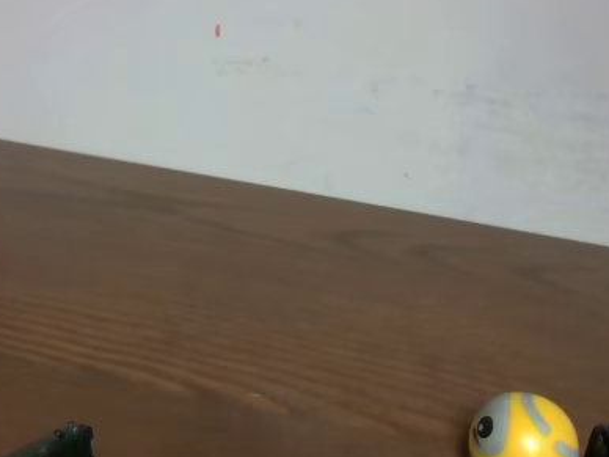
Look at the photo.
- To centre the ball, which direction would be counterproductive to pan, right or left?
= left
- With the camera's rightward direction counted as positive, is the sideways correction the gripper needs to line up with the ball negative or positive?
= positive
